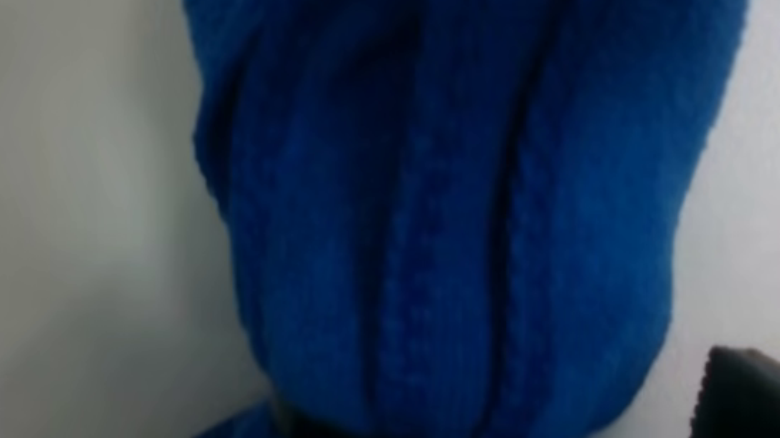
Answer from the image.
**what's the side-to-side gap from the fingers to the cloth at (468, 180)
[mm]**
right 11 mm

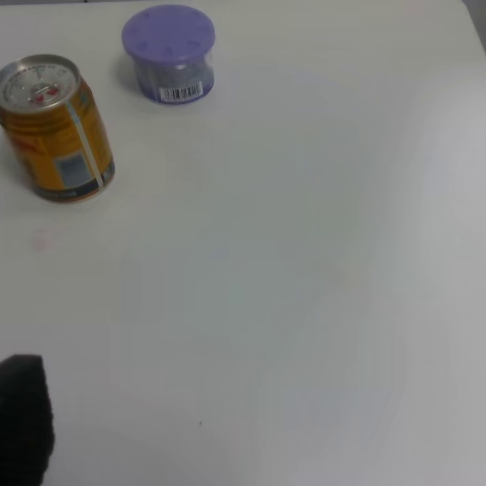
**what's the side-to-side gap from the fingers to the gold can
[mm]**
left 164 mm

